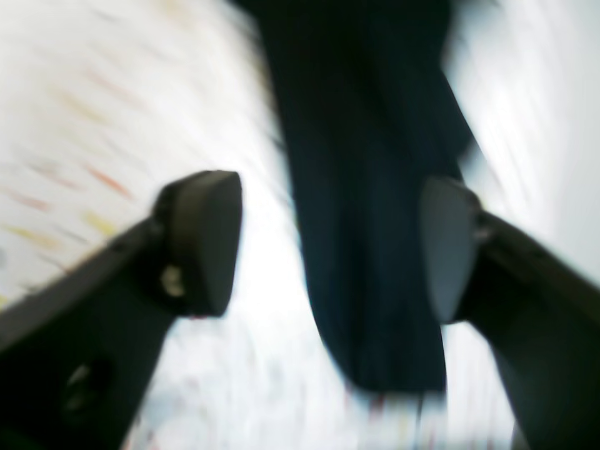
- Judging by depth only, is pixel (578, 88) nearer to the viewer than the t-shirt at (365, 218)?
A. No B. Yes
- A
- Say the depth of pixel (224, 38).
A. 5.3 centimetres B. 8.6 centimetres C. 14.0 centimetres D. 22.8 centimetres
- D
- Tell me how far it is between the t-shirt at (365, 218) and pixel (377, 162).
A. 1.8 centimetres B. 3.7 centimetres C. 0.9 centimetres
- B
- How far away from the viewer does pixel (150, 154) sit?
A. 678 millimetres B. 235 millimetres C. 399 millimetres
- B
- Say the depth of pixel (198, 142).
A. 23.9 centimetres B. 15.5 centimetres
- A
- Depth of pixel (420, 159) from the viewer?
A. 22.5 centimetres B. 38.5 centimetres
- A
